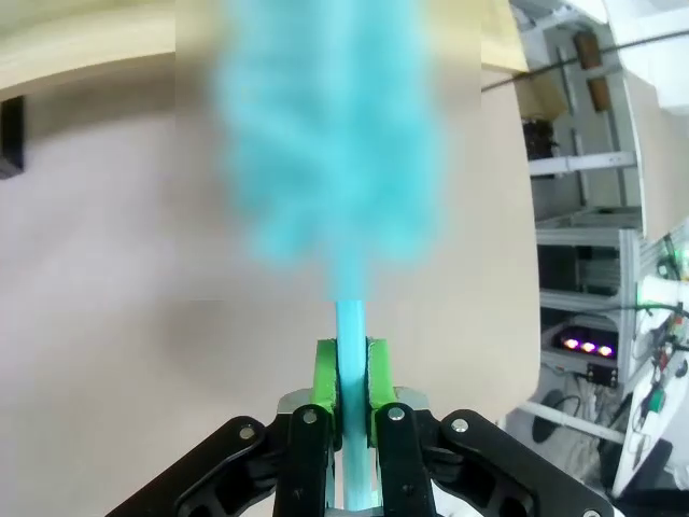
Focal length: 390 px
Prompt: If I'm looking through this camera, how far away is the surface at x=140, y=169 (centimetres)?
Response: 29 centimetres

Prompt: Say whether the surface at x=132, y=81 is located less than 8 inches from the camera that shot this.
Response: No

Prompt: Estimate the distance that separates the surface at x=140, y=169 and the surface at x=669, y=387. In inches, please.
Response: 83 inches

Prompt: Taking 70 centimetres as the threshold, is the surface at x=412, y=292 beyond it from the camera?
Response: No

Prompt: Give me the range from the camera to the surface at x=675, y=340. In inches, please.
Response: 54 inches

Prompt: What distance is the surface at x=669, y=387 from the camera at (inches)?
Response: 52 inches

